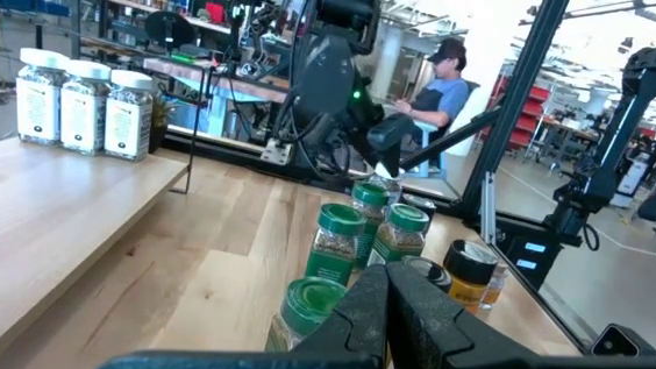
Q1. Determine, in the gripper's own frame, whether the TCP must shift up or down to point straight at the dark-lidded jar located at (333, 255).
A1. You'd move down.

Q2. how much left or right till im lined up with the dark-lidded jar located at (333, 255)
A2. Should be 2.4 cm left.

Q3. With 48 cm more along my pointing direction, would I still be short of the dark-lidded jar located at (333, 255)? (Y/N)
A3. N

